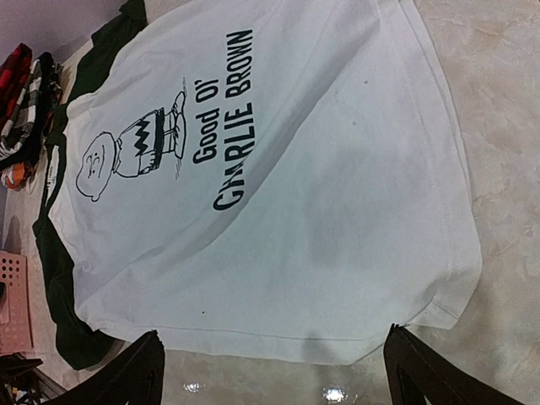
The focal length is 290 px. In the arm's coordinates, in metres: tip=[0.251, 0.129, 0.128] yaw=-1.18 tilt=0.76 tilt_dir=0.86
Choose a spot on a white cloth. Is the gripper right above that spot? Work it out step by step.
White cloth: pixel (289, 253)
Spot straight below the gripper: (337, 305)
Gap right in the picture: about -0.035 m
Gap up in the picture: about 0.040 m
Picture right, in the arm's axes = (cos(yaw), sin(yaw)) = (cos(-1.18), sin(-1.18)) = (0.381, -0.925)
Picture up, in the arm's axes = (-sin(yaw), cos(yaw)) = (0.925, 0.381)
Move = gap right * picture right + gap up * picture up = -0.035 * (0.381, -0.925) + 0.040 * (0.925, 0.381) = (0.024, 0.048) m
New position = tip + move = (0.251, 0.129) + (0.024, 0.048) = (0.275, 0.177) m
Length of the move = sqrt(0.024^2 + 0.048^2) = 0.054 m
Lined up (within 0.02 m)? 0.054 >= 0.02, so no
